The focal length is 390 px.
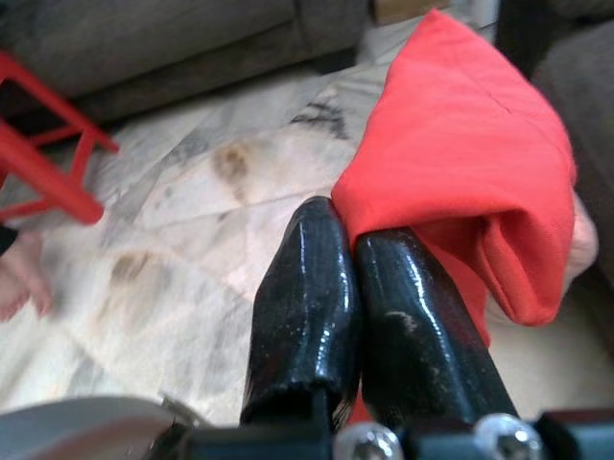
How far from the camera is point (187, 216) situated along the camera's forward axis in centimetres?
103.5

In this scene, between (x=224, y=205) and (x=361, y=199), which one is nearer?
(x=361, y=199)

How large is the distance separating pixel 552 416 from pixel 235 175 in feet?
3.437

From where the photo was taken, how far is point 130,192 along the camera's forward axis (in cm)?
114.5

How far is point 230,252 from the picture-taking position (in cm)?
93.8

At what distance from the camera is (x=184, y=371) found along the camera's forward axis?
810 millimetres

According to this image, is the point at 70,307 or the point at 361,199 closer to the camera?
the point at 361,199

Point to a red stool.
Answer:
[43, 154]

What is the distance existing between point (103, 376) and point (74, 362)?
0.096 m

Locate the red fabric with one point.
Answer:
[451, 144]

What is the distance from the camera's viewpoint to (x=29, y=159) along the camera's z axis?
0.907m

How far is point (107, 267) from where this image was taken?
1.016m

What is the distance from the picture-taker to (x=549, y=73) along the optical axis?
502mm

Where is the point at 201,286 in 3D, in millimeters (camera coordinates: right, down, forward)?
(-247, 144, 911)

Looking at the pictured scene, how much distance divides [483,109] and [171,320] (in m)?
0.888

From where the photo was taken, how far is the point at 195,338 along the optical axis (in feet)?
2.770

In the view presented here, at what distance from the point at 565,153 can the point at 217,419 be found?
0.790 meters

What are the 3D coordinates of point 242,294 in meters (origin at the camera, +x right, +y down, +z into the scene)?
(-0.146, 0.157, 0.873)
